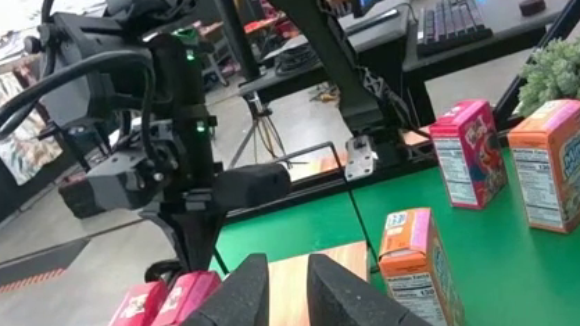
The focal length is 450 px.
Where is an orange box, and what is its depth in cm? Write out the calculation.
Position in the image: (552, 139)
Edges: (544, 104), (568, 232)
Size in pixels = √((568 - 544)² + (232 - 104)²) = 130 px
True size ≈ 13.8 cm
Distance = focal length × true size / size in pixels = 450 × 13.8 / 130 = 47.8 cm
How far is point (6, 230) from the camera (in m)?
5.52
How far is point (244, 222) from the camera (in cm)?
84.9
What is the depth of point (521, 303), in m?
0.43
